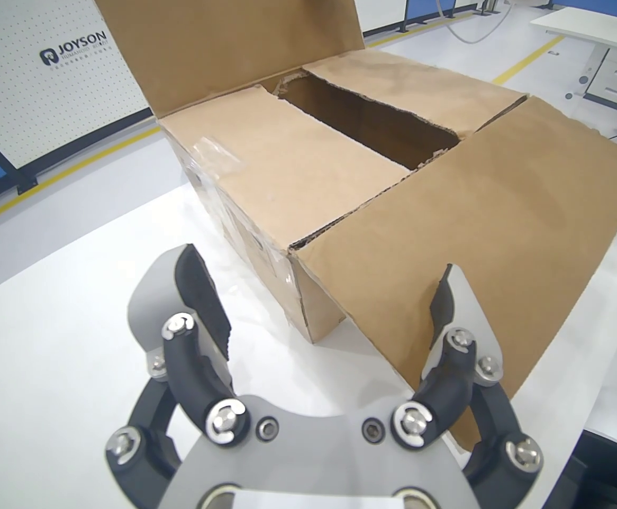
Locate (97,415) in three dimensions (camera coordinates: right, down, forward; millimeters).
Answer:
(-211, 161, 244)

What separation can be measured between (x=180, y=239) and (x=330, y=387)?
0.290 metres

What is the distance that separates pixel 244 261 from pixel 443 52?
12.001 feet

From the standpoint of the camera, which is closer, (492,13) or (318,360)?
(318,360)

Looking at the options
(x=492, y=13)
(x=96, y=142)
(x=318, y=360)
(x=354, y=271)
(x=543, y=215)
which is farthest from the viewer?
(x=492, y=13)

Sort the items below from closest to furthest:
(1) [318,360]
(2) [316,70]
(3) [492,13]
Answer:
1. (1) [318,360]
2. (2) [316,70]
3. (3) [492,13]

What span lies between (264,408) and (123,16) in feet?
1.116

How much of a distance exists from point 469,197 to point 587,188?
110mm

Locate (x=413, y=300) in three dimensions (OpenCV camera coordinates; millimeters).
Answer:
(51, 23, 121)

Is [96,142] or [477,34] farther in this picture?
[477,34]

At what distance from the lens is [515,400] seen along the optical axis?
0.704 ft

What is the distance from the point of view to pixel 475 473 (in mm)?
64

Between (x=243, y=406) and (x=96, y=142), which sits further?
(x=96, y=142)

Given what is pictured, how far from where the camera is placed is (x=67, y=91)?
61.41 inches

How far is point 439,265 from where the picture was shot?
5.15 inches

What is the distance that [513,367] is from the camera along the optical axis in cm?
11.2

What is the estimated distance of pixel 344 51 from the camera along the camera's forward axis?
0.339 metres

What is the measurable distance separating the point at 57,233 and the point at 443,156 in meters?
1.872

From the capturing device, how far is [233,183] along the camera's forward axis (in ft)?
0.608

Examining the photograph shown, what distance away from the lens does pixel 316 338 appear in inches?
10.29

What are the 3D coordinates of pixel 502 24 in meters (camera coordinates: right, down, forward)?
(2.988, -3.579, 3.409)

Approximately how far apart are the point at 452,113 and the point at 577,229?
0.453ft

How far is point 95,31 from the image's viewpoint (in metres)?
1.474
